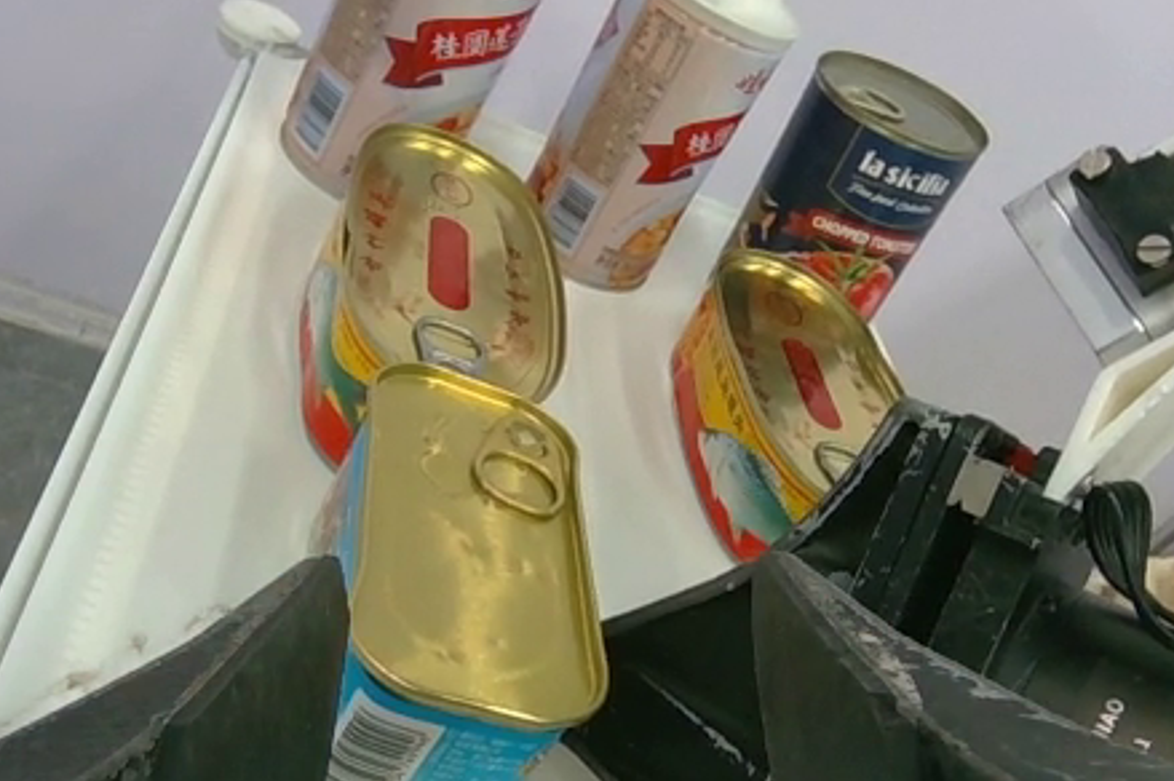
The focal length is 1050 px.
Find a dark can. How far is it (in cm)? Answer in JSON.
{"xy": [875, 151], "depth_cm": 39.0}
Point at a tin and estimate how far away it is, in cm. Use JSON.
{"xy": [787, 383], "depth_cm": 35.8}
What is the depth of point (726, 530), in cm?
33.8
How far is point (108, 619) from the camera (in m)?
0.221
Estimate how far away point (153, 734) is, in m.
0.085
